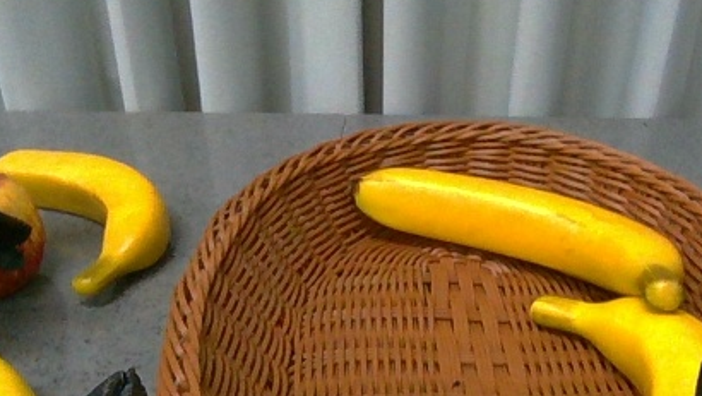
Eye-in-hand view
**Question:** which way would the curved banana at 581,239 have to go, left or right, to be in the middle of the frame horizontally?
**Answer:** left

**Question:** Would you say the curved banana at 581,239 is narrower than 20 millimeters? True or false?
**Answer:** false

